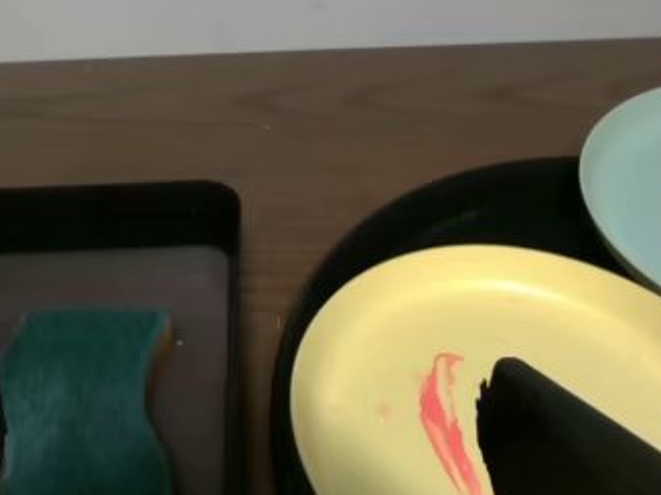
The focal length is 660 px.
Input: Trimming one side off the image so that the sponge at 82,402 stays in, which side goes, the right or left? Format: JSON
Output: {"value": "right"}
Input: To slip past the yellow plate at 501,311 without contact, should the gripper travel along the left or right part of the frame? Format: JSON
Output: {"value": "left"}
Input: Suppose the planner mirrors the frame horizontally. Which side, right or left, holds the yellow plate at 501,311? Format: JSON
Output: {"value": "left"}
